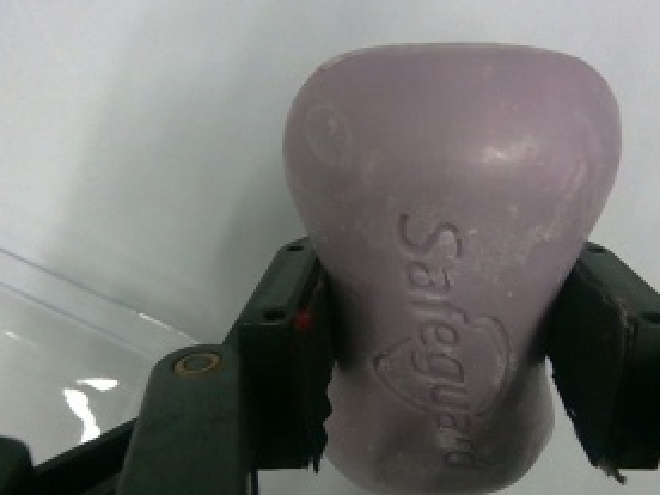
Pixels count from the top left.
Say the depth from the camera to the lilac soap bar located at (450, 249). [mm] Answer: Maybe 66 millimeters.
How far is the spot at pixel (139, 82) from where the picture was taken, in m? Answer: Looks like 0.145 meters.
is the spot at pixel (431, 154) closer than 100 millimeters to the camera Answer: yes
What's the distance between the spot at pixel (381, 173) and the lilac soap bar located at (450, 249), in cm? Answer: Roughly 1.3 centimeters.
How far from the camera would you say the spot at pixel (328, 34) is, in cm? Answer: Roughly 13.6 centimeters from the viewpoint.
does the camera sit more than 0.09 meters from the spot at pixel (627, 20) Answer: yes
